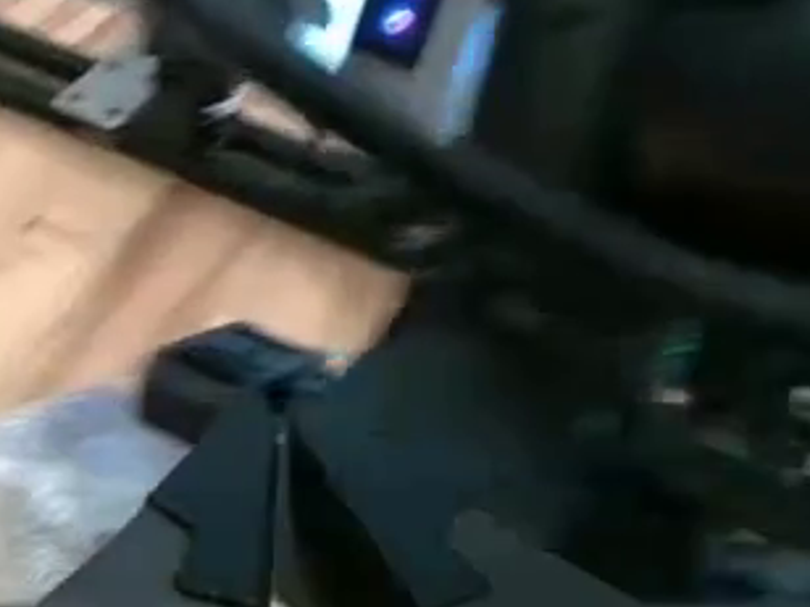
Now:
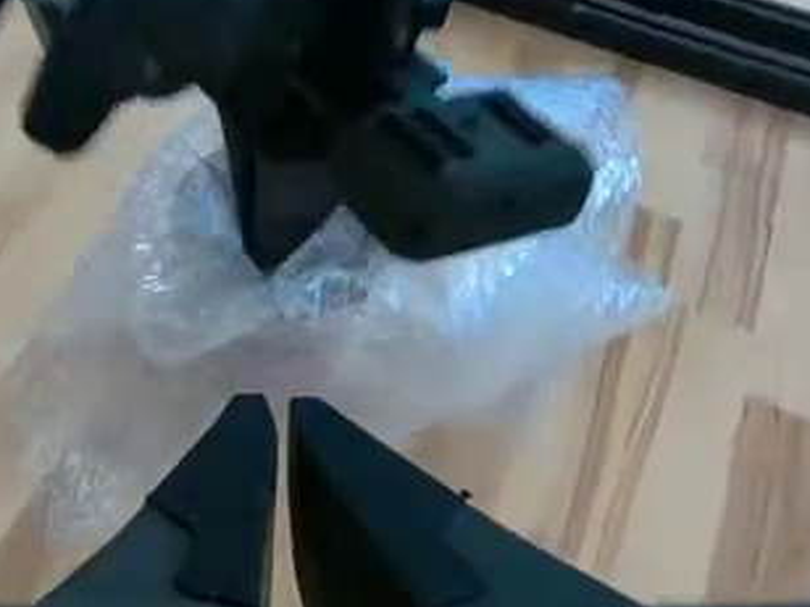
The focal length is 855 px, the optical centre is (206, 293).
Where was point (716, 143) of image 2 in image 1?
hidden
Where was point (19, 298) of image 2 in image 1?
out of view
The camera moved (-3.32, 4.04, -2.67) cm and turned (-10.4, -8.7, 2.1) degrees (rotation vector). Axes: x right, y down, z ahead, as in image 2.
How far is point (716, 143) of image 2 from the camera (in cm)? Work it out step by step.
Same point in image 1: hidden, so can't triangulate
Estimated depth ~ 48.9 cm
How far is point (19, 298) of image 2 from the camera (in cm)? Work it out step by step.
Same point in image 1: out of view, so can't triangulate
Estimated depth ~ 42.0 cm
